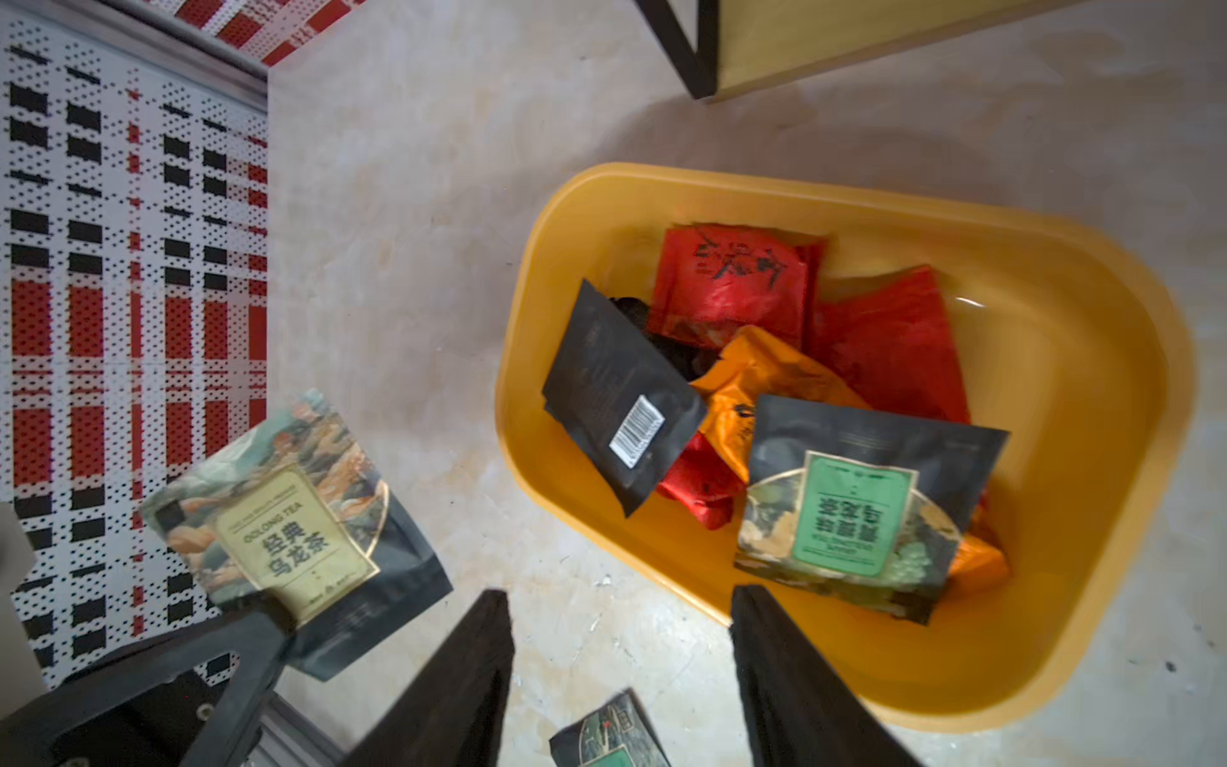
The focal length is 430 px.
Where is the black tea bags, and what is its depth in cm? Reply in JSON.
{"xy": [618, 391], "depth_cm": 21.7}
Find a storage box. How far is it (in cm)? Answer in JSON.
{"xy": [1094, 372], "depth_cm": 15.9}
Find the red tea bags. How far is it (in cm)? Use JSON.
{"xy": [730, 286], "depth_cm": 20.9}
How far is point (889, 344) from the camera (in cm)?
18.3
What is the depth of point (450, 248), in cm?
36.2
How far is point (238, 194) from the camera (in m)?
0.552
